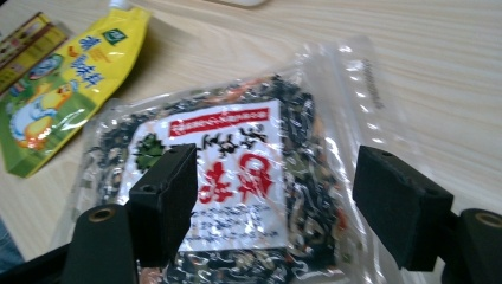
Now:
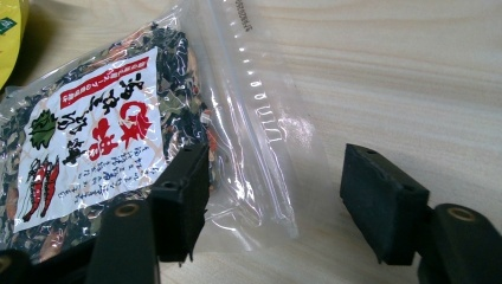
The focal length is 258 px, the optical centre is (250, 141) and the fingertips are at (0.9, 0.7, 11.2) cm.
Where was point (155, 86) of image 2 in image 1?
[279, 144]
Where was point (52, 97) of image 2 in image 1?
[160, 122]
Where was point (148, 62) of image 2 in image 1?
[269, 114]
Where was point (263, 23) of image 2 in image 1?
[395, 103]
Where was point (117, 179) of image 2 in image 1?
[231, 232]
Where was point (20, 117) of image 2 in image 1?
[124, 133]
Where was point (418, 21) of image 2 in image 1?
out of view
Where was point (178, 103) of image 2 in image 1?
[301, 167]
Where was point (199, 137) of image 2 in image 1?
[324, 211]
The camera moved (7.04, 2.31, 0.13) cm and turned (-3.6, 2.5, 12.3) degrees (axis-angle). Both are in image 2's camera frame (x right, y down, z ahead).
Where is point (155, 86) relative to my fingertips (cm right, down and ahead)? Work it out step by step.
Same point in image 1: (279, 144)
Lens distortion: small
With the camera's turn undone = (279, 144) rotated by (3.6, -2.5, -12.3) degrees = (266, 123)
Disparity in x = 266 - 155 = 111 px
Pixels from centre = 266 - 250 = 16 px
Depth = (focal length * move right - pixels from centre * move ahead) / disparity = (258 * 7.04 - 16 * 0.13) / 111 = (1816.32 - 2.08) / 111 = 1814.24 / 111 = 16.3 cm
Right of the camera = (x - centre x) * depth / focal length = (155 - 250) * 16.3 / 258 = -6.0 cm
Down from the camera = (y - centre y) * depth / focal length = (86 - 141) * 16.3 / 258 = -3.5 cm
Offset = (right, down, depth) - fingertips = (-6.0, -3.5, 16.3) - (0.9, 0.7, 11.2) = (-6.9, -4.2, 5.1) cm
Between the fingers? no
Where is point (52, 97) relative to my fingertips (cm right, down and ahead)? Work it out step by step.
Same point in image 1: (160, 122)
Lens distortion: small
With the camera's turn undone = (160, 122) rotated by (3.6, -2.5, -12.3) degrees = (143, 127)
Disparity in x = 143 - 52 = 91 px
Pixels from centre = 143 - 250 = -107 px
Depth = (focal length * move right - pixels from centre * move ahead) / disparity = (258 * 7.04 - (-107) * 0.13) / 91 = (1816.32 - (-13.91)) / 91 = 1830.23 / 91 = 20.1 cm
Right of the camera ≈ -15.6 cm
Down from the camera ≈ -3.5 cm
Offset = (right, down, depth) - fingertips = (-15.6, -3.5, 20.1) - (0.9, 0.7, 11.2) = (-16.5, -4.2, 8.9) cm
Between the fingers? no
